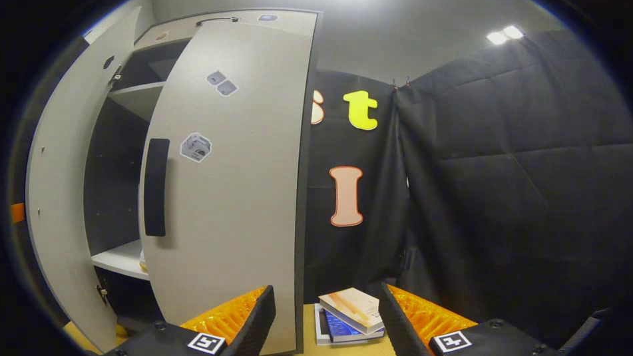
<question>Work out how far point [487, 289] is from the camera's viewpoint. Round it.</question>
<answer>Around 18 inches.</answer>
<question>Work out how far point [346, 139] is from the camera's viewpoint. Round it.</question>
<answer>Around 43 inches.</answer>
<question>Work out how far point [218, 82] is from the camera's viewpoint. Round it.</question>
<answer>Around 12 inches.</answer>
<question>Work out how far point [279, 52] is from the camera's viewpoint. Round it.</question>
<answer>Around 14 inches.</answer>
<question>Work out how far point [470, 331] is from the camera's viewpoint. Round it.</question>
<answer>Around 2 inches.</answer>
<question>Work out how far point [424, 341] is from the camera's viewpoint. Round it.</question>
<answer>Around 2 inches.</answer>
